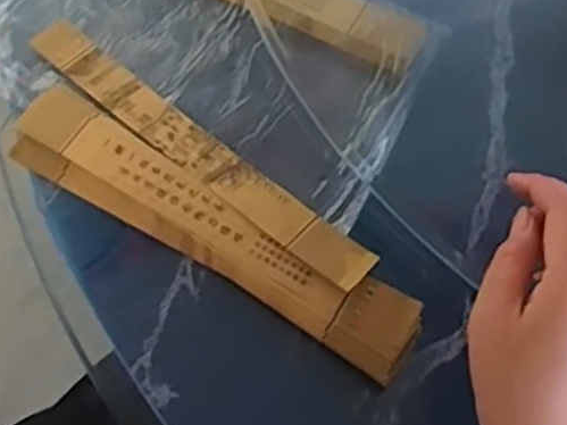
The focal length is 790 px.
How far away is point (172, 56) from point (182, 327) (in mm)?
183

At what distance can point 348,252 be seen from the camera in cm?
44.5

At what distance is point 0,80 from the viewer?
50.0 centimetres

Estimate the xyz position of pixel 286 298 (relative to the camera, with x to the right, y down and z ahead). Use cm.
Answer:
(0.2, 4.7, 43.8)

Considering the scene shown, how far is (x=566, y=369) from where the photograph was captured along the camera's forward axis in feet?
1.130

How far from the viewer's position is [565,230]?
36.4 centimetres

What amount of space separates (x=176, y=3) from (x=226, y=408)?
0.870 feet

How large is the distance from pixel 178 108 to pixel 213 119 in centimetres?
2.2

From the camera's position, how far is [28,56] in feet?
1.672

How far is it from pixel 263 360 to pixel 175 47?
8.45 inches

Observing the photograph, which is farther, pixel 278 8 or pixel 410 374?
pixel 278 8

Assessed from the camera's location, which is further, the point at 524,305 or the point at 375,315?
the point at 375,315

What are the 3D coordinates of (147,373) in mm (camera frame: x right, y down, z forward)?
(-75, 88, 436)

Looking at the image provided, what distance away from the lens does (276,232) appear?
45.2cm

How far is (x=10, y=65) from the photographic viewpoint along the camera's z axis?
19.84 inches

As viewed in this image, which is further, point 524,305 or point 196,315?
point 196,315

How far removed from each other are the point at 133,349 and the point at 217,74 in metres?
0.182

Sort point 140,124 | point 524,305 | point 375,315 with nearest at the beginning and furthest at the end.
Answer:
point 524,305 → point 375,315 → point 140,124

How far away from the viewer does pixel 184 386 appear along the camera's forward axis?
0.436 meters

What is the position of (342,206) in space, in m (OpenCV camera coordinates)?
(0.034, -0.004, 0.465)

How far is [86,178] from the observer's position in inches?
18.55

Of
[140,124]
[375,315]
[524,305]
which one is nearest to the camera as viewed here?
[524,305]

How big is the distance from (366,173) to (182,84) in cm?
13.2
